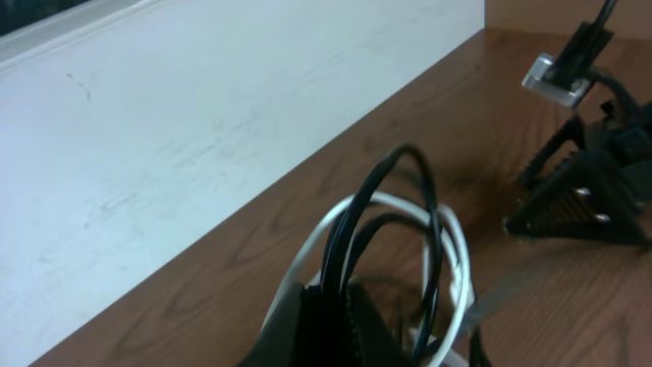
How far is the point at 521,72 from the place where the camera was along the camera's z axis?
2.327 ft

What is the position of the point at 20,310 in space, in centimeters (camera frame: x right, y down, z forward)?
(-44.4, 18.2, 47.3)

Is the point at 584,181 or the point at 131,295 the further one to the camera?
the point at 131,295

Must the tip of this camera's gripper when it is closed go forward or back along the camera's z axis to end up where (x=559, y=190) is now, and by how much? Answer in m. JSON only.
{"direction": "forward", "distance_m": 0.129}

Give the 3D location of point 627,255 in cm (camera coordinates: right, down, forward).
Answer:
(34.9, 8.3, 38.3)

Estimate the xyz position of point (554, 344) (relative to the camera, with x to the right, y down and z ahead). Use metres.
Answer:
(0.235, 0.166, 0.339)

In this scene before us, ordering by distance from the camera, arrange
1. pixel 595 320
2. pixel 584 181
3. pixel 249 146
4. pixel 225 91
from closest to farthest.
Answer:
pixel 584 181 → pixel 595 320 → pixel 225 91 → pixel 249 146

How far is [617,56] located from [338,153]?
59.2 cm

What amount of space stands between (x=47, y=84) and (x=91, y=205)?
17.2 centimetres

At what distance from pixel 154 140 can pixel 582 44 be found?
511 mm

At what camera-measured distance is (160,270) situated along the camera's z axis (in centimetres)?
57.3

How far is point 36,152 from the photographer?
1.360ft

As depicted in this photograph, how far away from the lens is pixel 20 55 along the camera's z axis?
37.2 centimetres

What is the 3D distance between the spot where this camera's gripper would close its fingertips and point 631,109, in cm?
26.2

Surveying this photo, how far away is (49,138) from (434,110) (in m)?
0.651

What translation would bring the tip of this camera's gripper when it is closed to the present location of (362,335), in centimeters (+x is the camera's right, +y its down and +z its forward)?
(0.8, -0.4, -3.1)

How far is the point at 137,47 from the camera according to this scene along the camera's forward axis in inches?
17.15

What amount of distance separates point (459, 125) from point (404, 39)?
0.818 ft

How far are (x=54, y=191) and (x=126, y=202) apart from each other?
3.48 inches

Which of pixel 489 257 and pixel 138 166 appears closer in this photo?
pixel 489 257

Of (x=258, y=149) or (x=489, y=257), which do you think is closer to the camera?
(x=489, y=257)

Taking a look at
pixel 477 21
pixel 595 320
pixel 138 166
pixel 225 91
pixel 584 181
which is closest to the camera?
pixel 584 181

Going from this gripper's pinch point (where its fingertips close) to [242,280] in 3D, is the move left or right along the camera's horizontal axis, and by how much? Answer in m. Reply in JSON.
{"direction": "left", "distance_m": 0.130}

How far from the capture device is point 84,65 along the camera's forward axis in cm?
40.9

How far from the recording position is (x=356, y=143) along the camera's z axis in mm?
687

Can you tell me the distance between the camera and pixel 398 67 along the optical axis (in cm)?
76.1

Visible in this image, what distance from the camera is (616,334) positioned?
0.332 meters
